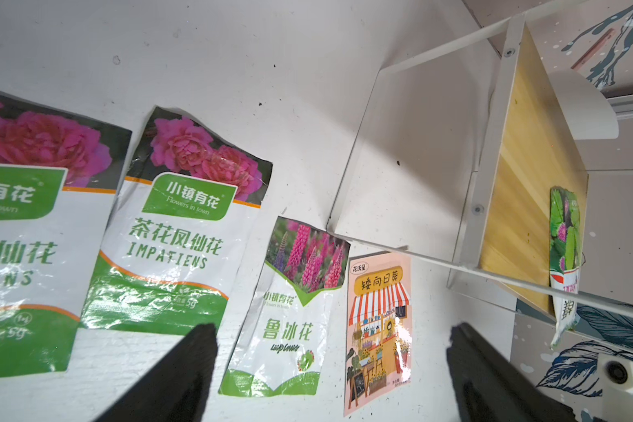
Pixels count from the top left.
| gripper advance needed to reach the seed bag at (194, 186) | 0.13 m. |
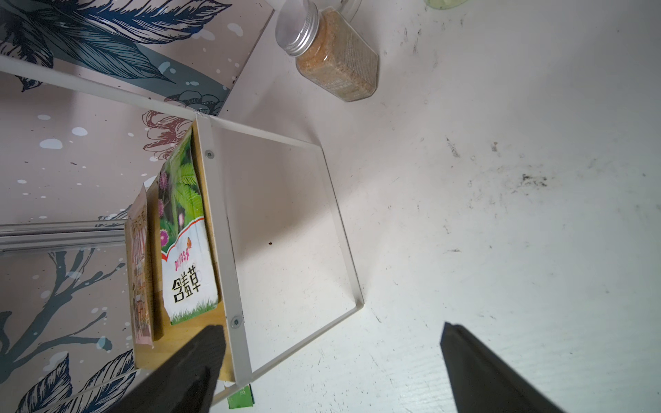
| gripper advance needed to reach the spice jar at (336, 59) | 0.19 m. |
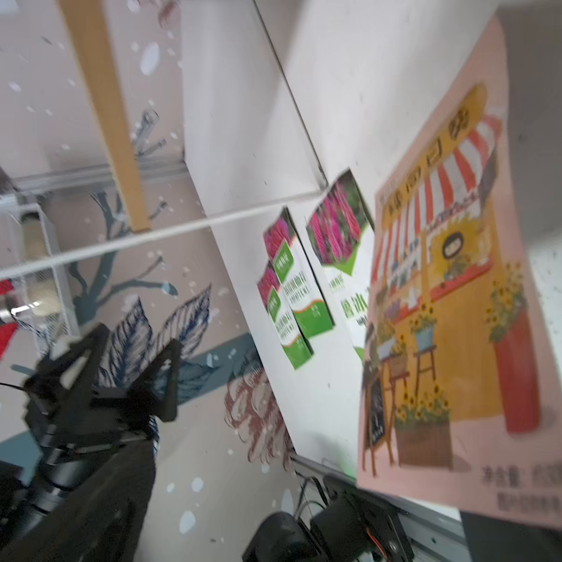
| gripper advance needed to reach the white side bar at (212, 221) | 0.17 m. |
